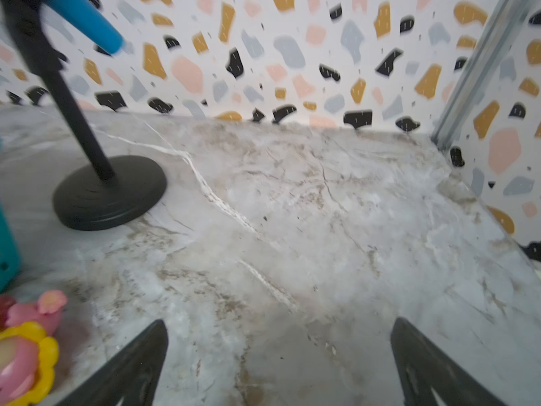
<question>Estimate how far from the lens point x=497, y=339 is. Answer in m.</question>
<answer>Its depth is about 0.174 m.</answer>
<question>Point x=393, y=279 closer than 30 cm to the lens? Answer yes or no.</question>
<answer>Yes</answer>
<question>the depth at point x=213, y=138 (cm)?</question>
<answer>Approximately 38.0 cm.</answer>
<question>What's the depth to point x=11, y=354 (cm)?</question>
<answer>The depth is 13.9 cm.</answer>
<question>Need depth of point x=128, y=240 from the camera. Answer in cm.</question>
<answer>The camera is 23.6 cm from point x=128, y=240.</answer>
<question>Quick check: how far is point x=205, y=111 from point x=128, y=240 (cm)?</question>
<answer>31.2 cm or so.</answer>
